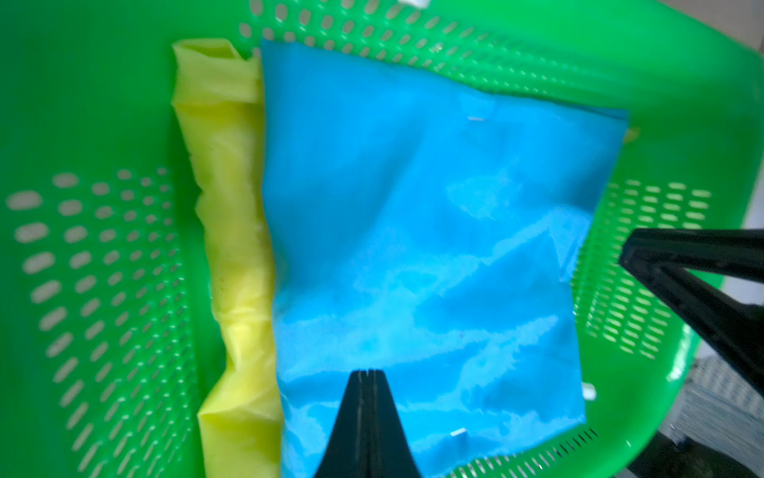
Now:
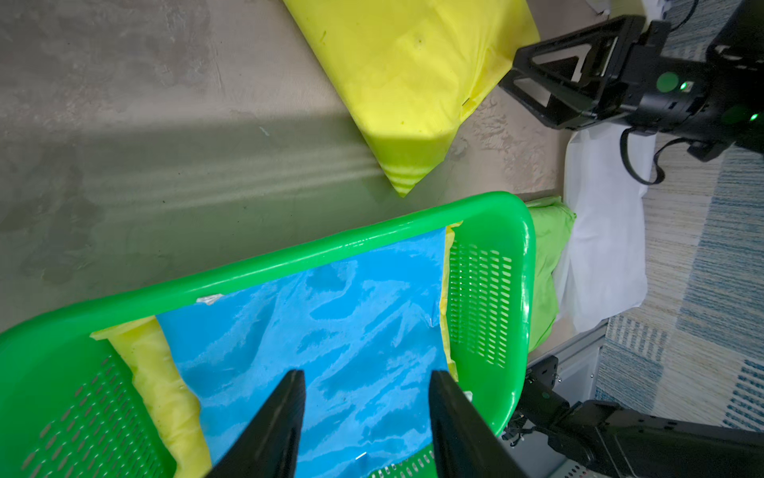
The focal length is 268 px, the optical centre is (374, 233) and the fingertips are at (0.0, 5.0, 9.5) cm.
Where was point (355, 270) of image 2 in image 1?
[517, 132]
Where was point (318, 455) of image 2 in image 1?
[415, 409]
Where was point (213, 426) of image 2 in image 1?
[288, 317]
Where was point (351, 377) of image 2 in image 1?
[470, 308]
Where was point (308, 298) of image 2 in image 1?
[454, 152]
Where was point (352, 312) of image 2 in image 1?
[488, 210]
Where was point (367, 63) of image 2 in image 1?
out of view
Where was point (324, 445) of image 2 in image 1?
[424, 395]
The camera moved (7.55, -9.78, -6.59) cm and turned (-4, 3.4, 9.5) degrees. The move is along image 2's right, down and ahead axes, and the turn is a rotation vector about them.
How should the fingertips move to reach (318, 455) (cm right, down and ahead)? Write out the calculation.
Same point in image 1: (415, 409)
Lens distortion: small
With the camera's turn undone = (415, 409) rotated by (4, -3.4, -9.5) degrees = (423, 375)
Shift in x = 423 − 318 = 105 px
Pixels from centre = 423 − 374 = 49 px
Depth = (focal length × move right − pixels from centre × move ahead) ÷ shift = (268 × 7.55 − 49 × (-6.59)) ÷ 105 = (2023.4 − (-322.91)) ÷ 105 = 2346.31 ÷ 105 = 22.3 cm
Right of the camera ≈ -4.6 cm
Down from the camera ≈ 17.4 cm
From the fingertips = (right, down, depth) − fingertips = (-4.6, 17.4, 22.3) − (0.0, 5.0, 9.5) = (-4.6, 12.4, 12.8) cm
Would closing now pinch that exact spot? no
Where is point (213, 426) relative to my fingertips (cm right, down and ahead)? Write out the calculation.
Same point in image 1: (288, 317)
Lens distortion: small
With the camera's turn undone = (288, 317) rotated by (4, -3.4, -9.5) degrees = (286, 313)
Shift in y = 313 − 426 = -113 px
Pixels from centre = 313 − 233 = 80 px
Depth = (focal length × move down − pixels from centre × move ahead) ÷ shift = (268 × (-9.78) − 80 × (-6.59)) ÷ (-113) = (-2621.04 − (-527.2)) ÷ (-113) = -2093.84 ÷ (-113) = 18.5 cm
Right of the camera ≈ -11.1 cm
Down from the camera ≈ 12.5 cm
From the fingertips = (right, down, depth) − fingertips = (-11.1, 12.5, 18.5) − (0.0, 5.0, 9.5) = (-11.1, 7.5, 9.0) cm
Would closing now pinch that exact spot? no
